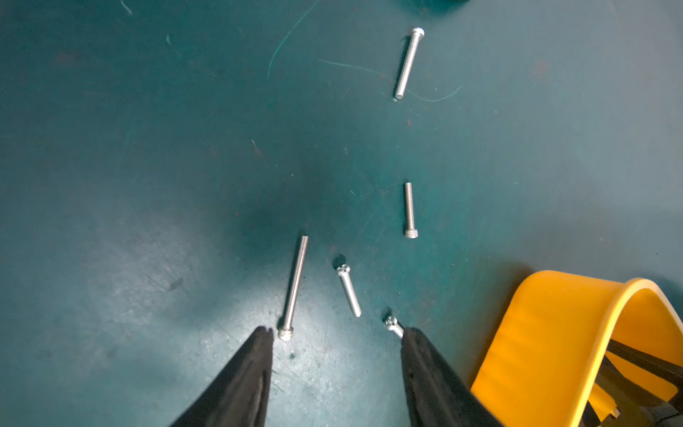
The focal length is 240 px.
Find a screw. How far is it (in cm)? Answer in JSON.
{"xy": [418, 33], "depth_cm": 15.5}
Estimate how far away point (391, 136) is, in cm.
15.5
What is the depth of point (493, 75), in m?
0.185
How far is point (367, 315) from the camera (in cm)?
15.5
